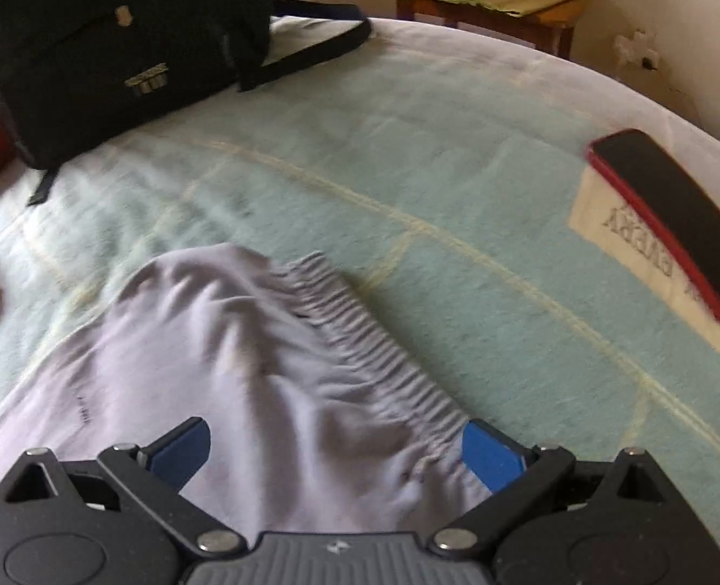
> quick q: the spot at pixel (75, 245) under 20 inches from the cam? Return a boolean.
true
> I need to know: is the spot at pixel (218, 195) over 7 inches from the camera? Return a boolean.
true
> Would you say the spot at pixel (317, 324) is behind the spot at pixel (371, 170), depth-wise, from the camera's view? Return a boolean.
false
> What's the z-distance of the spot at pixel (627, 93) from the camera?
about 11.9 inches
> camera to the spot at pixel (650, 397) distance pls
about 6.2 inches
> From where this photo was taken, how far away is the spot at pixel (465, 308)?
about 7.6 inches
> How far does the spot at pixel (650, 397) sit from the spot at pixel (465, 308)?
about 4.3 inches
